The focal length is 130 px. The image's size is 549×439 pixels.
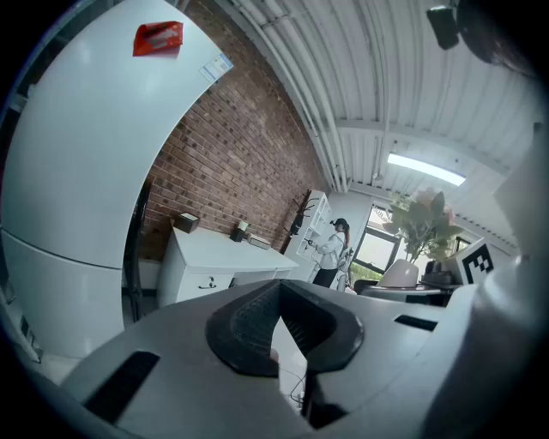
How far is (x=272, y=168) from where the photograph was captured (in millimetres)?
1474

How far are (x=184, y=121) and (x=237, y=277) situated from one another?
1581 mm

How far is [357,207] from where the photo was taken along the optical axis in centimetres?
287.4

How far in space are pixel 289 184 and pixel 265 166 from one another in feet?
1.802

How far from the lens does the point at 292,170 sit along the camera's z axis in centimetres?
177.5

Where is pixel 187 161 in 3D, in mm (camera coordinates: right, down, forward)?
(-658, -419, 802)

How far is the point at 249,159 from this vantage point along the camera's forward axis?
47.46 inches

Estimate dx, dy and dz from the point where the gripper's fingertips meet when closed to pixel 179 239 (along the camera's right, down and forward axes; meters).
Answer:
(-0.562, 0.069, 0.527)

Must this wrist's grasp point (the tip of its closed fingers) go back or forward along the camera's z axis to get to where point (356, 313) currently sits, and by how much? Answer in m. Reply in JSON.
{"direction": "back", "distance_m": 0.062}

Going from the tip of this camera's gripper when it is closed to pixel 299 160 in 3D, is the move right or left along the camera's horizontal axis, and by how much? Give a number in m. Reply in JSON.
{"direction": "right", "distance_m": 0.339}

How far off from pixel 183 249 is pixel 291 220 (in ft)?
5.886

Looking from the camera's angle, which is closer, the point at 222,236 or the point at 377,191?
the point at 222,236

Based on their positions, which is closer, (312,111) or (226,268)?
(226,268)

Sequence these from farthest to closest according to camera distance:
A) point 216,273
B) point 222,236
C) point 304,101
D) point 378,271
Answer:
point 378,271
point 304,101
point 222,236
point 216,273

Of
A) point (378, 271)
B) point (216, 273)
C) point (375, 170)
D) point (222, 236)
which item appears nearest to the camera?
point (216, 273)

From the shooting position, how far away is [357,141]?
1792 millimetres

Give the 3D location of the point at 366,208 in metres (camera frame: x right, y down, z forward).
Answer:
(2.184, -0.232, 2.775)

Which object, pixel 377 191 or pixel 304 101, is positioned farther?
pixel 377 191

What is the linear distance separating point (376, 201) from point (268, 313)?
11.850 feet

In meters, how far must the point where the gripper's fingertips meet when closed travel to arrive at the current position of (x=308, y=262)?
2.039

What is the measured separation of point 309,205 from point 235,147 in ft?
4.684

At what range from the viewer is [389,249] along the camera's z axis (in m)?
2.512

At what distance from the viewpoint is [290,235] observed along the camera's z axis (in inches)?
74.06

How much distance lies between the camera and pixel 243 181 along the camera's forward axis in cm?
124.5

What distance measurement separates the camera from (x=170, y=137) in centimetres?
64.8

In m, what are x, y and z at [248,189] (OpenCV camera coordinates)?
(-0.297, -0.299, 1.326)

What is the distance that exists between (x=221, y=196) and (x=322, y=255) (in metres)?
1.785
